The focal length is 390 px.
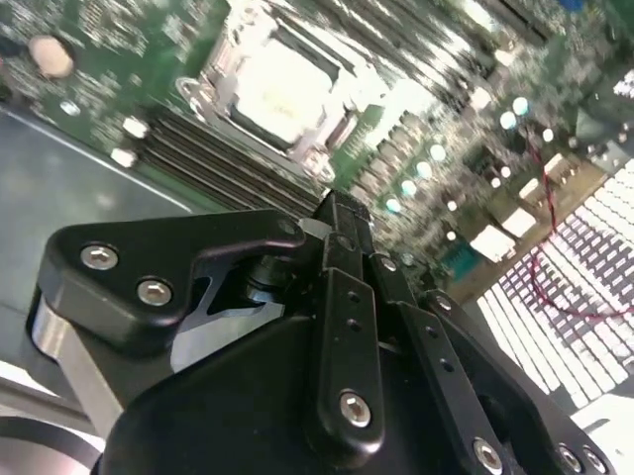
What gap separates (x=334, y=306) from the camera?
8.8 centimetres

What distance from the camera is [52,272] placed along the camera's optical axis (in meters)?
0.068

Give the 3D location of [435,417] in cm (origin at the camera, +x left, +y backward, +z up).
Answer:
(-2.2, -7.3, -3.4)

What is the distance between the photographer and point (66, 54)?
0.207 metres

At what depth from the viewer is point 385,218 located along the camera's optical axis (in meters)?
0.261

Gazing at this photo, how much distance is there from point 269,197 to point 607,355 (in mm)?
192

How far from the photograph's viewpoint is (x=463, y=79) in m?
0.212

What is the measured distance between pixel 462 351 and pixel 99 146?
0.766 ft

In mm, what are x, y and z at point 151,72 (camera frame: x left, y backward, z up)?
(92, -217, 90)

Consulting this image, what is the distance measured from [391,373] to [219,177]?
0.189m

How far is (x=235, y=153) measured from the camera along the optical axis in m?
0.238

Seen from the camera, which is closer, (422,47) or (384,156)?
(422,47)

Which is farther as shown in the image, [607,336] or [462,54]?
[462,54]

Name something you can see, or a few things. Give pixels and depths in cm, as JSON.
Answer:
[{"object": "cpu", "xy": [282, 83], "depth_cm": 21.1}]

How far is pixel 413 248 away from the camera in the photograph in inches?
10.73

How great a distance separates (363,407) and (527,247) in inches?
7.98

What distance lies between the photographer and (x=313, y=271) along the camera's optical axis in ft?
0.387

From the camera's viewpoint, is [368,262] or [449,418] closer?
[449,418]
